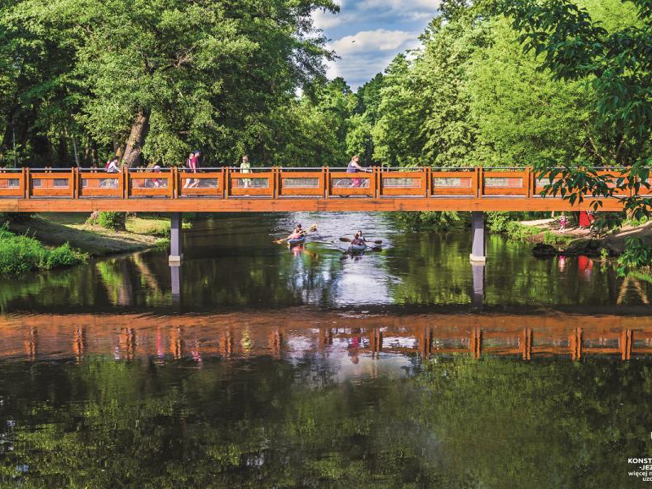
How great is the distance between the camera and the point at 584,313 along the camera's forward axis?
1972 cm

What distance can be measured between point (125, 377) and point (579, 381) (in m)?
8.78

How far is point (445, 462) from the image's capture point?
967 centimetres

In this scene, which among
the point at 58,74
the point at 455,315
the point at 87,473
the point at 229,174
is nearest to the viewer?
the point at 87,473

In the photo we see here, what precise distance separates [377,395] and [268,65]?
1228 inches

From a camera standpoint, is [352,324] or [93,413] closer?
[93,413]

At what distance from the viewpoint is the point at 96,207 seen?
27.9 meters

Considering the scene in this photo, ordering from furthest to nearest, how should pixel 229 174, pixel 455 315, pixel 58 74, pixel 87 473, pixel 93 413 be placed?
pixel 58 74 > pixel 229 174 > pixel 455 315 > pixel 93 413 > pixel 87 473

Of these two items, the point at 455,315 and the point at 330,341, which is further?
the point at 455,315

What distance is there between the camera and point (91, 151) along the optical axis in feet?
203

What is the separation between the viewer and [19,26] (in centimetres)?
3913

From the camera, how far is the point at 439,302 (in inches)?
839

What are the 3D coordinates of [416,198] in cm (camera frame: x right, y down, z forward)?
(358, -183, 2746)

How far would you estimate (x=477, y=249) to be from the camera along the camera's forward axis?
29.5 m

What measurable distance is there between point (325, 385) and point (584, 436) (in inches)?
181

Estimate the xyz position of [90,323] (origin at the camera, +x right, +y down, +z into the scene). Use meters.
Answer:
(-6.35, 2.14, 18.48)

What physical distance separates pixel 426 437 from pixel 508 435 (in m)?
1.26

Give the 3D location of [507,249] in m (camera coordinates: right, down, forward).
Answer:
(9.22, 0.27, 35.13)

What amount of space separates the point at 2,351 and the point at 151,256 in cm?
1755

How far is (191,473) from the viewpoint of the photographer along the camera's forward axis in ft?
30.3

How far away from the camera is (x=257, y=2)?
39.1m

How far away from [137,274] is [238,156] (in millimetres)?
17067

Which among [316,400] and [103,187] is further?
[103,187]
